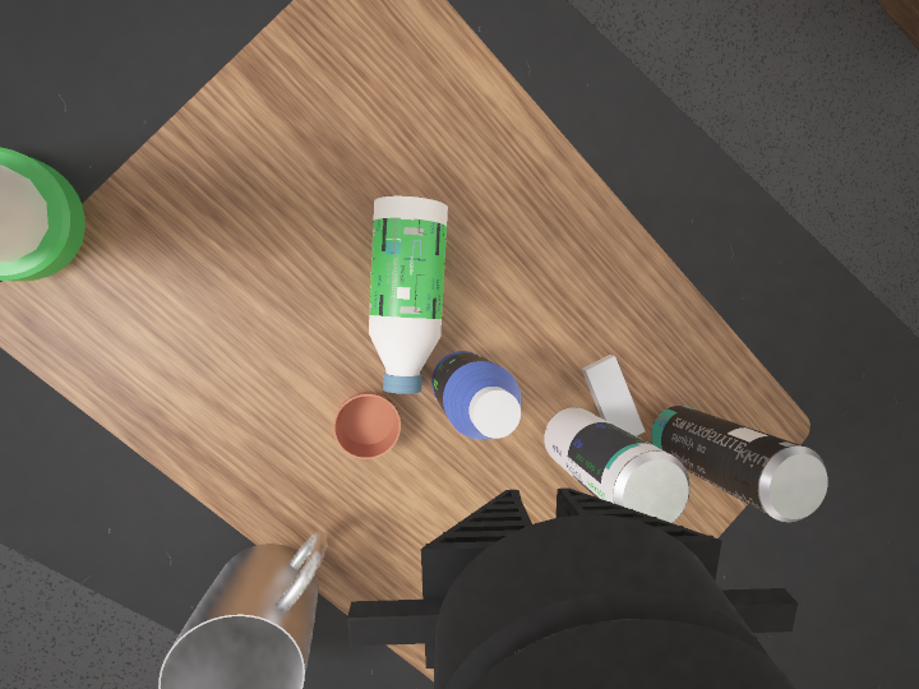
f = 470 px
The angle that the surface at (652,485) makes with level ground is 0 deg.
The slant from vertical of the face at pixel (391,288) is 62 deg.
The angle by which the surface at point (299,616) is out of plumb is 1 deg.
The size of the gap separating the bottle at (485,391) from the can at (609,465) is 5.9 centimetres.
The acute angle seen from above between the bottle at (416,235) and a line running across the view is 87 deg.
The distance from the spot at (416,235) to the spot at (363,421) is 16.1 centimetres.
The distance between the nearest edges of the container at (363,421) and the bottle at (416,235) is 0.6 centimetres.
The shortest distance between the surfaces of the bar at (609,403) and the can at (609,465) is 0.6 centimetres.
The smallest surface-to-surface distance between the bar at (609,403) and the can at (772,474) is 1.0 centimetres.
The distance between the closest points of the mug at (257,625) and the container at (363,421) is 5.9 centimetres.
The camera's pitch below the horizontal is 79 deg.
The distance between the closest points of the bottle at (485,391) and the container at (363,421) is 3.3 centimetres.
